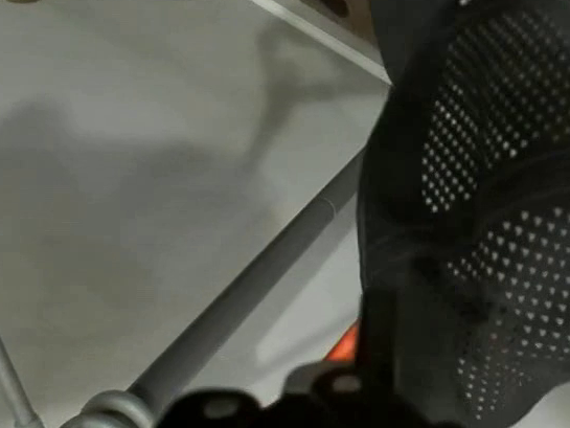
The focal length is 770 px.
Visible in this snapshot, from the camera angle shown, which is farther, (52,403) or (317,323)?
(317,323)

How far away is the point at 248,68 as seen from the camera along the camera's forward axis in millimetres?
1174

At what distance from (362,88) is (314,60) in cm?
9.0

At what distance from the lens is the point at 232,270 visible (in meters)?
0.84

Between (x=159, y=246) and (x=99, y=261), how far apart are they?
0.218ft

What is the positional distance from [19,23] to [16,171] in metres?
0.28

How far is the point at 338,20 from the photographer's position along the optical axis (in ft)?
4.52

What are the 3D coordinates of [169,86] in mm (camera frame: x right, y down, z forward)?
(-145, -165, 1061)

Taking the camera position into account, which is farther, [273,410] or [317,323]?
[317,323]

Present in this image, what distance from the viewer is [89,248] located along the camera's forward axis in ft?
2.59

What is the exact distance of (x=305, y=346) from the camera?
0.79 m

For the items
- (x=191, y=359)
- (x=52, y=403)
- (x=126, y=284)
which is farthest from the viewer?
(x=126, y=284)

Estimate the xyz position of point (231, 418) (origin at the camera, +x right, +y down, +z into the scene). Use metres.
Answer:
(-0.007, 0.029, 0.112)

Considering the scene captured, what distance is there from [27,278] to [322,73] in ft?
2.17

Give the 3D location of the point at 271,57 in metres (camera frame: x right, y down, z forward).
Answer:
(-0.017, -0.242, 1.232)

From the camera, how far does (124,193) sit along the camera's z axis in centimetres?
87.0

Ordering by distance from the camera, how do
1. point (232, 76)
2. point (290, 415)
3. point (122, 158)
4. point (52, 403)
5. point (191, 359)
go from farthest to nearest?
point (232, 76)
point (122, 158)
point (52, 403)
point (191, 359)
point (290, 415)

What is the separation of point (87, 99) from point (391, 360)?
2.914ft

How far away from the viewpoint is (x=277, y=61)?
1227 millimetres

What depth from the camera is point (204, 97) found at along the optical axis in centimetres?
107.1

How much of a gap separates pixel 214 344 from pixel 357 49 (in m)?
0.91

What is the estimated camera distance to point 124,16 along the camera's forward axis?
1.15 meters

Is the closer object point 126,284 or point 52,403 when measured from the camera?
point 52,403
